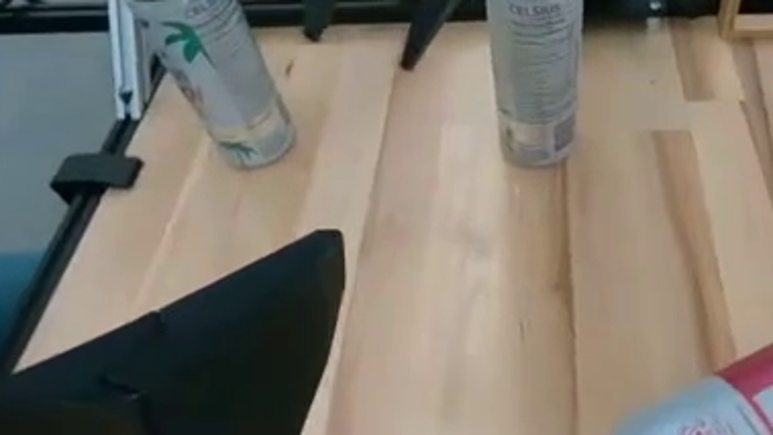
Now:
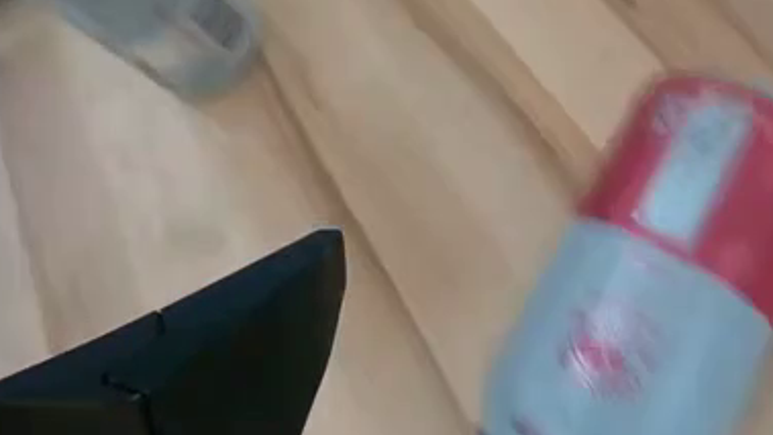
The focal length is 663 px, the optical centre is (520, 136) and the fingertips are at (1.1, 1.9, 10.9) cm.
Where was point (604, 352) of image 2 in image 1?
out of view
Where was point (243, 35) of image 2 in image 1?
[567, 147]
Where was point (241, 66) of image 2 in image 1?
[554, 161]
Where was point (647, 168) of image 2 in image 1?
out of view
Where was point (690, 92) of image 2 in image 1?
out of view
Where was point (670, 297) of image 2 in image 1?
out of view
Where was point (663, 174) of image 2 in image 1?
out of view
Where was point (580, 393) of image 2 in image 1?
out of view
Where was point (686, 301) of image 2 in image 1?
out of view
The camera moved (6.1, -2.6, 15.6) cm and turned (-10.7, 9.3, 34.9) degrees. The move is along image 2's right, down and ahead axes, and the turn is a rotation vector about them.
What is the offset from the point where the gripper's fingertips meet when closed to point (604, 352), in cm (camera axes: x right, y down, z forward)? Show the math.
Same point in image 1: out of view, so can't triangulate
Estimated depth ≈ 16.4 cm
Right of the camera = (x − centre x) × depth / focal length = (604 − 520) × 16.4 / 663 = 2.1 cm
Down from the camera = (y − centre y) × depth / focal length = (352 − 136) × 16.4 / 663 = 5.3 cm
From the fingertips = (right, down, depth) − fingertips = (2.1, 5.3, 16.4) − (1.1, 1.9, 10.9) = (1.0, 3.4, 5.5) cm
Between the fingers? no
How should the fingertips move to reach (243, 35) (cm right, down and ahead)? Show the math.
Same point in image 1: (567, 147)
Lens distortion: small
With the camera's turn undone = (567, 147) rotated by (10.7, -9.3, -34.9) degrees = (426, 32)
Parallax in x = 426 − 243 = 183 px
Pixels from centre = 426 − 520 = -94 px
Depth = (focal length × move right − pixels from centre × move ahead) / parallax = (663 × 6.1 − (-94) × 15.6) / 183 = (4044.3 − (-1466.4)) / 183 = 5510.7 / 183 = 30.1 cm
Right of the camera = (x − centre x) × depth / focal length = (243 − 520) × 30.1 / 663 = -12.6 cm
Down from the camera = (y − centre y) × depth / focal length = (35 − 136) × 30.1 / 663 = -4.6 cm
From the fingertips = (right, down, depth) − fingertips = (-12.6, -4.6, 30.1) − (1.1, 1.9, 10.9) = (-13.7, -6.5, 19.2) cm
Between the fingers? no
